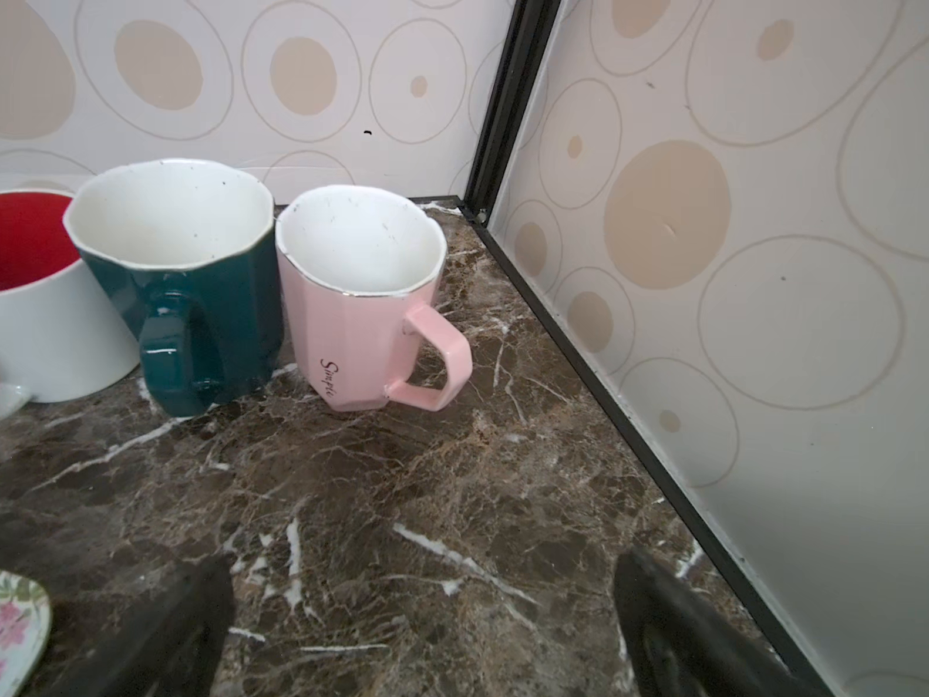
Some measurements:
To push the pink mug @ (x=352, y=316) away from the dark teal mug @ (x=204, y=286), should I put my hand on the right or left side of the pink mug @ (x=352, y=316), as seen from the camera?
Answer:
left
If the dark teal mug @ (x=204, y=286) is tapped gently on its right side as the camera sees it, so it shifts a bit, are the pink mug @ (x=352, y=316) and the dark teal mug @ (x=204, y=286) further apart or closer together afterwards?
Answer:
further apart
